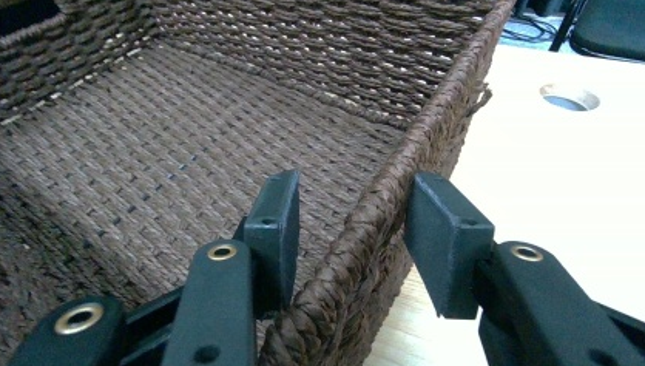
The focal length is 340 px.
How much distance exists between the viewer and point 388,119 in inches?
10.70

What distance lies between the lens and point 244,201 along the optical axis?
0.767ft

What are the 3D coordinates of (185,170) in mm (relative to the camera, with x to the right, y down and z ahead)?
(-105, -9, 256)

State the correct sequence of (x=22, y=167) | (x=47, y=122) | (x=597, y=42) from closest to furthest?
(x=22, y=167) < (x=47, y=122) < (x=597, y=42)

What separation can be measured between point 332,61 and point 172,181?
0.157m

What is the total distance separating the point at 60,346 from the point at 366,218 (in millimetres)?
61

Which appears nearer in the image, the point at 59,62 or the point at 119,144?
the point at 119,144

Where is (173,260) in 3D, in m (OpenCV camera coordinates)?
(-0.092, 0.048, 0.207)

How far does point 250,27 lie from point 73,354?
30.1 centimetres

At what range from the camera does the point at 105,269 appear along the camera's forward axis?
20.5cm

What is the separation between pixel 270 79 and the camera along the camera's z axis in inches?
12.64

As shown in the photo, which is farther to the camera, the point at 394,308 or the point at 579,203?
the point at 579,203

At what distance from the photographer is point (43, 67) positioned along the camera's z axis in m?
0.307

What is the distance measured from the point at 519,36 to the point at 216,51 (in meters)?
1.800

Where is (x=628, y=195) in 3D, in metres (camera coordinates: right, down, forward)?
(0.211, 0.008, 0.230)

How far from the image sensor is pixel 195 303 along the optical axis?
56 millimetres

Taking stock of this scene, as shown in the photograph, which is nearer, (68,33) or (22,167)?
(22,167)

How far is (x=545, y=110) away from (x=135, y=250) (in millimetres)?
347

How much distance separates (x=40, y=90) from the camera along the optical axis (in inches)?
12.21

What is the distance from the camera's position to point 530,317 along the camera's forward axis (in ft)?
0.176

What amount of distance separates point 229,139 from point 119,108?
121 mm

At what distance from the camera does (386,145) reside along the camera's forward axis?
261 mm

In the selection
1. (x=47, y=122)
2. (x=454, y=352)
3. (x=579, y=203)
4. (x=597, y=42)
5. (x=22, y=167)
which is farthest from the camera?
(x=597, y=42)
